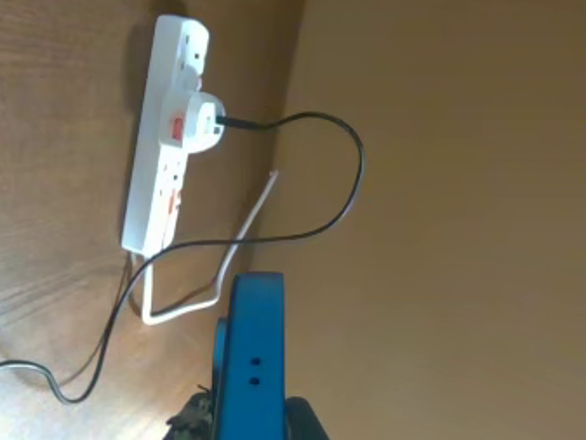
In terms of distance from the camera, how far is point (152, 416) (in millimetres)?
682

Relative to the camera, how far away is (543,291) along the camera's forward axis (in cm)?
77.4

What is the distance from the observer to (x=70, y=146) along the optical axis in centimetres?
39.3

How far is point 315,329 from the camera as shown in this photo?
2.896ft

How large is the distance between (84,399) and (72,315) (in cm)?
10.3

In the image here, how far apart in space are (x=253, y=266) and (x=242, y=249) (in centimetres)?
6.5

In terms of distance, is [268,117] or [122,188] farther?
[268,117]

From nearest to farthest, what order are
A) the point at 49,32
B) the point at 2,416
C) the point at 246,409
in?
the point at 246,409 < the point at 49,32 < the point at 2,416

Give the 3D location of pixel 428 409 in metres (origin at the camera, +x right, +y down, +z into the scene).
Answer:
(0.200, 0.281, 0.846)

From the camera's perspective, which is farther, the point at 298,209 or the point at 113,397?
the point at 298,209

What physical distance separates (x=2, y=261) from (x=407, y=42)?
24.19 inches

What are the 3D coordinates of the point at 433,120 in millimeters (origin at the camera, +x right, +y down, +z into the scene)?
(192, -135, 788)

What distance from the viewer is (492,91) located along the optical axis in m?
0.76

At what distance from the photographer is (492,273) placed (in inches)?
31.11

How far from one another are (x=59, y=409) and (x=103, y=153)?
0.737ft

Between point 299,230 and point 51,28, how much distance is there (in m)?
0.56

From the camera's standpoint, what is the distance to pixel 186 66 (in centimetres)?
47.6

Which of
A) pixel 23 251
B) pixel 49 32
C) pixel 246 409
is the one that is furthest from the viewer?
pixel 23 251

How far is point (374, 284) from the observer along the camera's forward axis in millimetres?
844

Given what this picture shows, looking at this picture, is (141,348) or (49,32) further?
(141,348)

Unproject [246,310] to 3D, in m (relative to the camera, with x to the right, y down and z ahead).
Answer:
(-0.008, 0.015, 0.095)

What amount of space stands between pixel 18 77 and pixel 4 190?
7.0 cm

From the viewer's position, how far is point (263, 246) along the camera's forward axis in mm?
891
